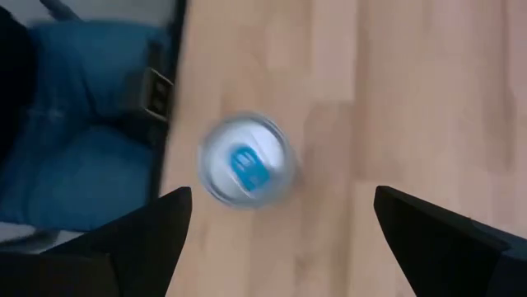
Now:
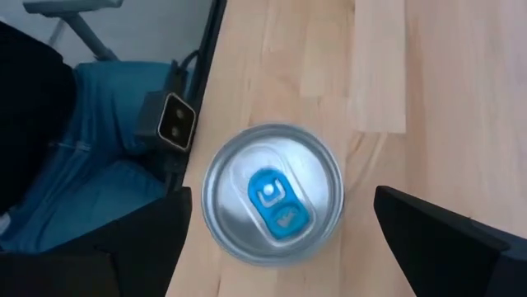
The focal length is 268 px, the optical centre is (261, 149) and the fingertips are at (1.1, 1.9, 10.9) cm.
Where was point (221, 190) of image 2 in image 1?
[210, 162]
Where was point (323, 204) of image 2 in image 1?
[281, 167]
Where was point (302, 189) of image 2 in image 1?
[267, 159]
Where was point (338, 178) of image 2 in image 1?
[291, 152]
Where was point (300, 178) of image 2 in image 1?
[265, 152]
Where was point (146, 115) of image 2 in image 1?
[130, 90]
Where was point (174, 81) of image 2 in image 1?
[150, 56]
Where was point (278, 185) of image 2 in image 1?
[250, 157]
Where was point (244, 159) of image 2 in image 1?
[225, 140]
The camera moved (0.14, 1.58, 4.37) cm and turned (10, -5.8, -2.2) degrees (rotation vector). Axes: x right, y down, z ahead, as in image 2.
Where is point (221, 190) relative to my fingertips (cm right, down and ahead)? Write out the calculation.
Match in image 1: (210, 162)
Lens distortion: small
With the camera's turn undone = (210, 162) rotated by (-10, 5.8, 2.2) degrees = (236, 208)
Parallax in y = 208 - 190 = 18 px
Pixels from centre = 208 - 149 = 59 px
Depth = (focal length × move down - pixels from centre × move ahead) / parallax = (268 × 1.58 - 59 × 4.37) / 18 = (423.44 - 257.83) / 18 = 165.61 / 18 = 9.2 cm
Right of the camera = (x - centre x) × depth / focal length = (221 - 261) × 9.2 / 268 = -1.4 cm
Down from the camera = (y - centre y) × depth / focal length = (190 - 149) × 9.2 / 268 = 1.4 cm
From the fingertips = (right, down, depth) - fingertips = (-1.4, 1.4, 9.2) - (1.1, 1.9, 10.9) = (-2.5, -0.5, -1.7) cm
Between the fingers? maybe
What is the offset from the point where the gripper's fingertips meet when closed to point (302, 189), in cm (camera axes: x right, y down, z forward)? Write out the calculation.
Match in image 1: (267, 159)
Lens distortion: small
With the camera's turn undone = (267, 159) rotated by (-10, 5.8, 2.2) degrees = (293, 208)
Parallax in y = 208 - 189 = 19 px
Pixels from centre = 208 - 149 = 59 px
Depth = (focal length × move down - pixels from centre × move ahead) / parallax = (268 × 1.58 - 59 × 4.37) / 19 = (423.44 - 257.83) / 19 = 165.61 / 19 = 8.7 cm
Right of the camera = (x - centre x) × depth / focal length = (302 - 261) × 8.7 / 268 = 1.3 cm
Down from the camera = (y - centre y) × depth / focal length = (189 - 149) × 8.7 / 268 = 1.3 cm
From the fingertips = (right, down, depth) - fingertips = (1.3, 1.3, 8.7) - (1.1, 1.9, 10.9) = (0.2, -0.6, -2.2) cm
Between the fingers? maybe
